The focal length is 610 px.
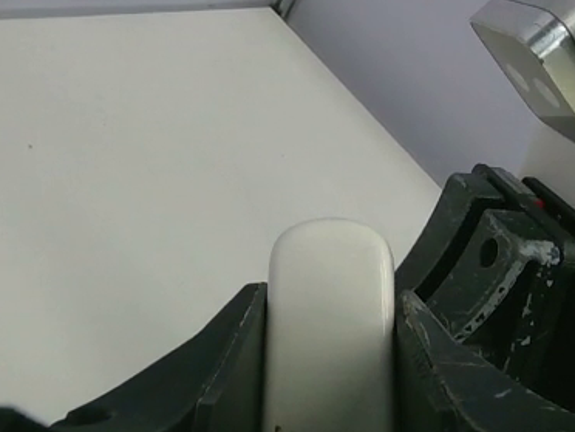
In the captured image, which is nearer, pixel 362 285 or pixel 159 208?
pixel 362 285

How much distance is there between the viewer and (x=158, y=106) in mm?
636

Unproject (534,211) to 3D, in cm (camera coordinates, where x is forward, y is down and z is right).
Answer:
(15.8, -0.1, 6.6)

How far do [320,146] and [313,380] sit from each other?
60.9cm

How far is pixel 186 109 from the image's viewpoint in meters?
0.652

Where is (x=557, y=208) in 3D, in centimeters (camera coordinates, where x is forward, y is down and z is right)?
(16.3, -0.2, 7.5)

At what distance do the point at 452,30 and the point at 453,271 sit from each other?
67.8 cm

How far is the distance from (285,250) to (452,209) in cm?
6.8

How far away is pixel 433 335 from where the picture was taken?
0.108m

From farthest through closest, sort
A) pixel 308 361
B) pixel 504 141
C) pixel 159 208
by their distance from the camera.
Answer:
1. pixel 504 141
2. pixel 159 208
3. pixel 308 361

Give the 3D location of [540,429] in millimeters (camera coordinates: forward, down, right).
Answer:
(66, 24, 28)

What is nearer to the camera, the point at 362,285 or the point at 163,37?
the point at 362,285

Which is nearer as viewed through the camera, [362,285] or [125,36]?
[362,285]

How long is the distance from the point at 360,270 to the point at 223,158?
1.674ft

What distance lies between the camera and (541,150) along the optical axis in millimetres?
178

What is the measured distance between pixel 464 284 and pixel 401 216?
21.50 inches

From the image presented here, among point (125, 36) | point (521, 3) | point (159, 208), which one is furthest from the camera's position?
point (125, 36)

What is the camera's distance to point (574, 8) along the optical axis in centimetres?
13.2

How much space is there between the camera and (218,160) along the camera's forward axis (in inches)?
24.43

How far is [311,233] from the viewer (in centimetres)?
13.2

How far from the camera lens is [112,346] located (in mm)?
440

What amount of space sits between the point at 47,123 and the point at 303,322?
1.618 ft

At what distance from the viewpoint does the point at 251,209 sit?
594 millimetres
